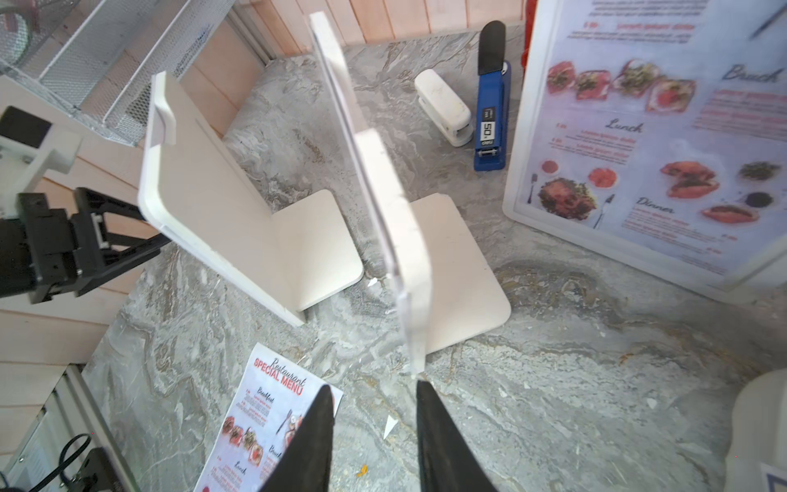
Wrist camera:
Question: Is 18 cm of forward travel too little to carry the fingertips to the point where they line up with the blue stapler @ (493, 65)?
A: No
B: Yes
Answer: B

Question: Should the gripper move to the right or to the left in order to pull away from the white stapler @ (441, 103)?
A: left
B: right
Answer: A

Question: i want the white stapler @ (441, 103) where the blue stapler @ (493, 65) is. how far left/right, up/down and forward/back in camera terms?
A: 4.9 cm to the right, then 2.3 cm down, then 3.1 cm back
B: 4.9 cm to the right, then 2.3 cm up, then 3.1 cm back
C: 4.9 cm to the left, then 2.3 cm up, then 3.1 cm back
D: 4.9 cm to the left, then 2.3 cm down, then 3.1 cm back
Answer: B

